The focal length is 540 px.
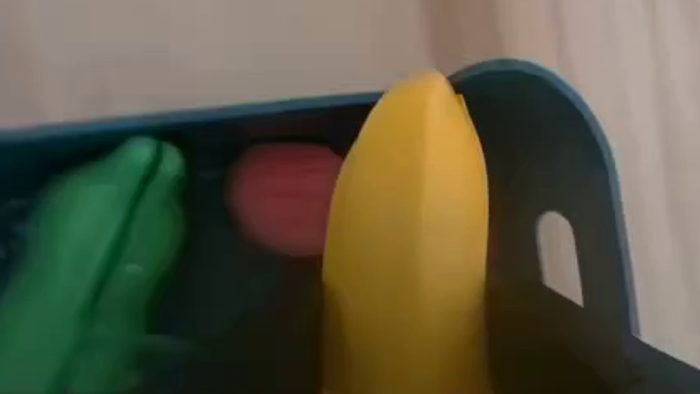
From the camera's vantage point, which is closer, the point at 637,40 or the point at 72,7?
the point at 72,7

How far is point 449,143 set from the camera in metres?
0.094

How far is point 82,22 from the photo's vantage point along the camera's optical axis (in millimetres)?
138

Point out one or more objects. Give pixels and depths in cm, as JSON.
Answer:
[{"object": "tupperware", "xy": [554, 147], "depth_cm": 12.7}, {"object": "yellow banana", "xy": [404, 281], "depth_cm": 9.0}]

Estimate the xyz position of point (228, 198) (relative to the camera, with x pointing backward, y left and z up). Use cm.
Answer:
(-14.2, 3.2, 0.0)

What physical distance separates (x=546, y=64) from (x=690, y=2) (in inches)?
2.82

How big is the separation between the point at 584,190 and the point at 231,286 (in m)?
0.091

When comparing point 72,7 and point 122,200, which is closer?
point 122,200

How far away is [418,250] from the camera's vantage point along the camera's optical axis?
0.089 m

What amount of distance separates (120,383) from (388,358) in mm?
56

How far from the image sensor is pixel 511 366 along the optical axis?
0.087m

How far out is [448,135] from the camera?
95mm

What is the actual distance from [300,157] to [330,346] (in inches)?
2.24

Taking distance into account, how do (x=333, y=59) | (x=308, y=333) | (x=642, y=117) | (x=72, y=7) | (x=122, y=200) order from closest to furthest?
(x=308, y=333) → (x=122, y=200) → (x=72, y=7) → (x=333, y=59) → (x=642, y=117)

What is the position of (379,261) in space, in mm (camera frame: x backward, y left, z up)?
(-92, -5, -11)

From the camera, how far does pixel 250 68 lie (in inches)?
5.92

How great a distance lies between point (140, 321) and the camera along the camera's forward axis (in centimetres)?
11.1

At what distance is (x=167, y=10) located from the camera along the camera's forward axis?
0.144 m
